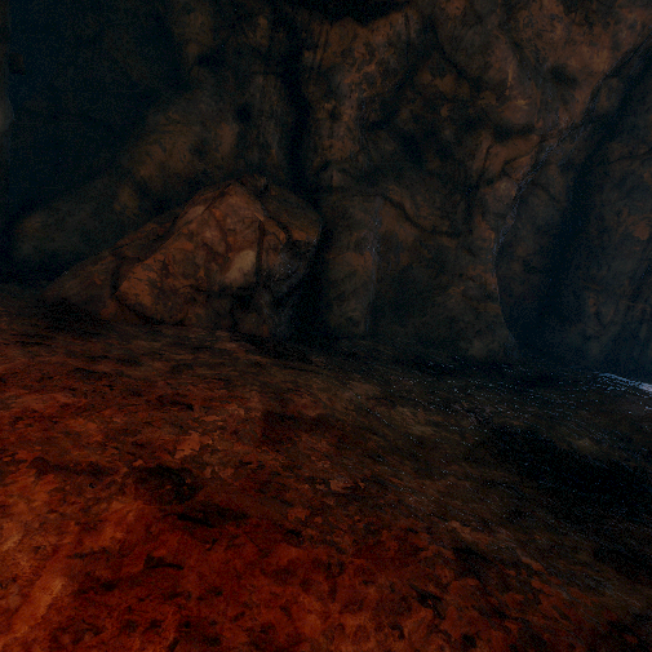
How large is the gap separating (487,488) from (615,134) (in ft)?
20.3

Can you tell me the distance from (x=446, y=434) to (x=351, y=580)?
1.52 meters

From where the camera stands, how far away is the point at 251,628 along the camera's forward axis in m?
0.96

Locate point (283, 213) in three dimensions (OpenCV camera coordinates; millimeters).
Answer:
(-395, -1025, 3893)

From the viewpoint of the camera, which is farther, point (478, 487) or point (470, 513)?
point (478, 487)

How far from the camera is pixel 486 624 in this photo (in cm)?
112

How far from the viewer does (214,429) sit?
1.82m

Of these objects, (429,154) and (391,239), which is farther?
(429,154)

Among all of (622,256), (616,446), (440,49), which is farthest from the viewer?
(622,256)

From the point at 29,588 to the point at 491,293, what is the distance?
16.9 feet

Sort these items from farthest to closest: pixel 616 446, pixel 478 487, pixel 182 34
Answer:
pixel 182 34
pixel 616 446
pixel 478 487

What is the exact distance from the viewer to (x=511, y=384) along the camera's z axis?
4.15 m

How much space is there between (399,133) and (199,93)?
8.28ft

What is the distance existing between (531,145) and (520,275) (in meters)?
2.20

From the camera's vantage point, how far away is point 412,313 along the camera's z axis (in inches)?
202

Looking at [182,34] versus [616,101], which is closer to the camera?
[182,34]

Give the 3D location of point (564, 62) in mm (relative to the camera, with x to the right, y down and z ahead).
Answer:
(2873, -3146, 5208)

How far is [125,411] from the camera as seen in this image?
1.85 metres

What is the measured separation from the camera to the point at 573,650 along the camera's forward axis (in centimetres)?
110

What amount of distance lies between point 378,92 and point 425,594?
5211mm

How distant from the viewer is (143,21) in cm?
537

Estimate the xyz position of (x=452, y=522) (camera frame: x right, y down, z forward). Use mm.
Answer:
(498, 776, 1583)

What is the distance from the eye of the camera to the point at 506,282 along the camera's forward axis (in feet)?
21.7
